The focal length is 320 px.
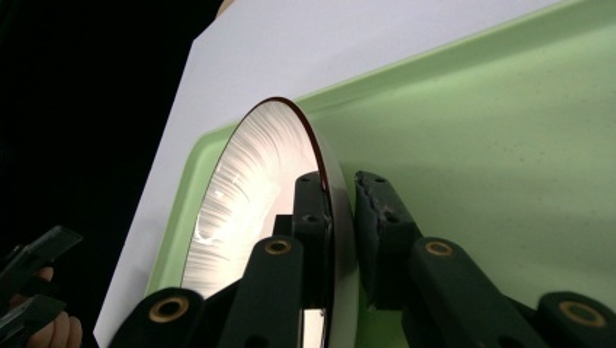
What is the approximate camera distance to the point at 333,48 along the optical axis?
22.2 centimetres

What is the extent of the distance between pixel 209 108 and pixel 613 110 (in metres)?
0.37

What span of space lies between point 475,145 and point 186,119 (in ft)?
1.37

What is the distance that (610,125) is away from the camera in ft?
0.30

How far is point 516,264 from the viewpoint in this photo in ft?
0.33

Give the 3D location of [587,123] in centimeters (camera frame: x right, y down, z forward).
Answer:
(8.7, -1.5, 9.7)

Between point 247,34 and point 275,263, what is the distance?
0.36m

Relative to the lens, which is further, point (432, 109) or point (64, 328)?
point (64, 328)

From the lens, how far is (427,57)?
0.14 meters

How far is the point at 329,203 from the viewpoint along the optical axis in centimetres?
8.4

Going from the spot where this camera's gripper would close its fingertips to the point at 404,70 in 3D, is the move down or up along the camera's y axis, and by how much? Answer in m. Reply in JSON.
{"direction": "up", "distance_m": 0.056}

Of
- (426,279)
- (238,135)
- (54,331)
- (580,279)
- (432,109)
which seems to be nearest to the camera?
(426,279)

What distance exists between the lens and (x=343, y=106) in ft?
0.62

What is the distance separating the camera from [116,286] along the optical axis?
1.514ft

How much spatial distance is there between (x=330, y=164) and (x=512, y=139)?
2.70 inches

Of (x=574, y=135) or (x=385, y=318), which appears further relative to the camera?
(x=385, y=318)

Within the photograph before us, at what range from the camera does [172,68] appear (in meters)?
1.01

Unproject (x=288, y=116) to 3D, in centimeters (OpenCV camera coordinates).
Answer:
(-1.0, -2.9, 15.9)

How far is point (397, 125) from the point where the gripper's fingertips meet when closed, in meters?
0.06

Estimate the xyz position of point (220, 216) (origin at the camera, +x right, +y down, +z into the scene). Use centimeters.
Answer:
(-5.8, 2.9, 21.1)

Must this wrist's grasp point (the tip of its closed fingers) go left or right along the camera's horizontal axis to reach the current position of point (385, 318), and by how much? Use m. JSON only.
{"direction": "right", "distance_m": 0.023}

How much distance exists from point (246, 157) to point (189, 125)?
0.28 meters

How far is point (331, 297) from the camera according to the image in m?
0.07

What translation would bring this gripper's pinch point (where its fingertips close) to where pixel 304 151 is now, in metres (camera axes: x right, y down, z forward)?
(-0.010, -0.018, 0.046)

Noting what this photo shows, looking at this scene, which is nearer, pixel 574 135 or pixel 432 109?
pixel 574 135

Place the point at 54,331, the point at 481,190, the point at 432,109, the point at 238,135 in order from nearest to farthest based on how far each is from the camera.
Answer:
1. the point at 481,190
2. the point at 432,109
3. the point at 238,135
4. the point at 54,331

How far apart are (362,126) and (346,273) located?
0.11 m
